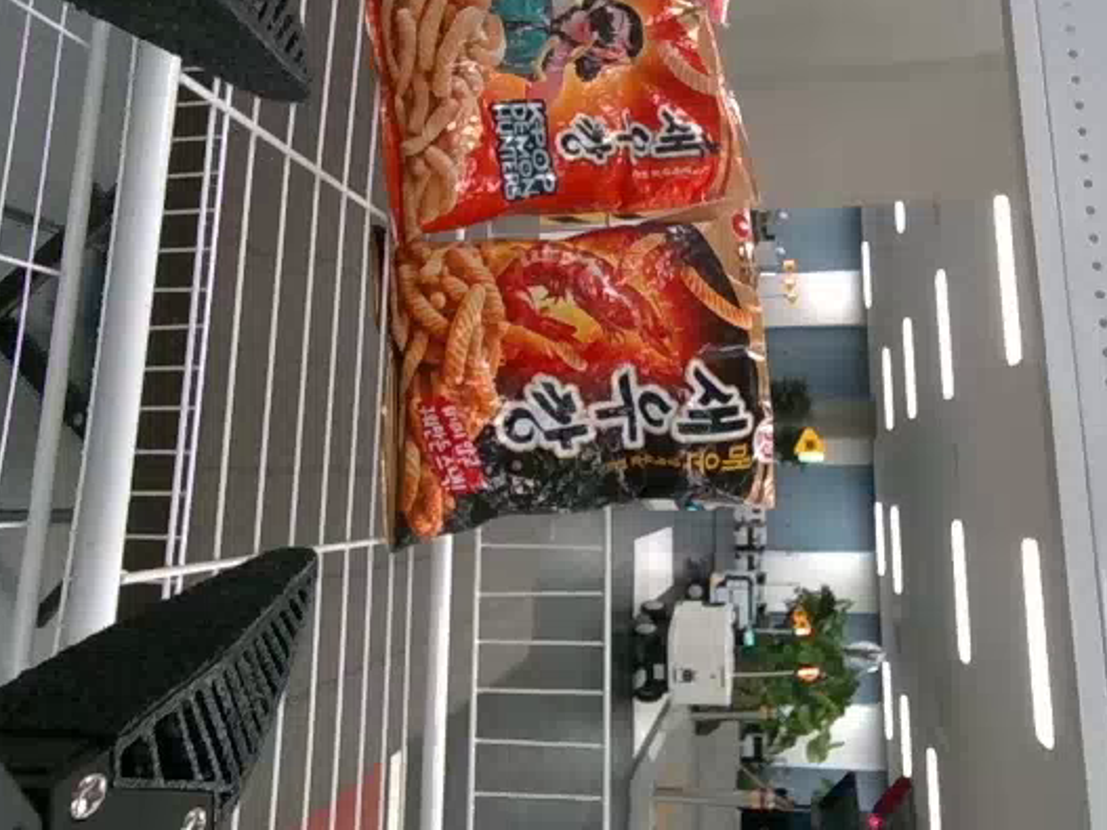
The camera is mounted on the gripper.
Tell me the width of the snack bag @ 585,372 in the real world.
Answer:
That'd be about 7.7 inches.
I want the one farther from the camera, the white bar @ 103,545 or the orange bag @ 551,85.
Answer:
It would be the orange bag.
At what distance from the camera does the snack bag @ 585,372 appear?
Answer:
Somewhere near 16.7 inches.
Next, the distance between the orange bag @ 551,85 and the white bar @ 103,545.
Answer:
I get 11.8 inches.
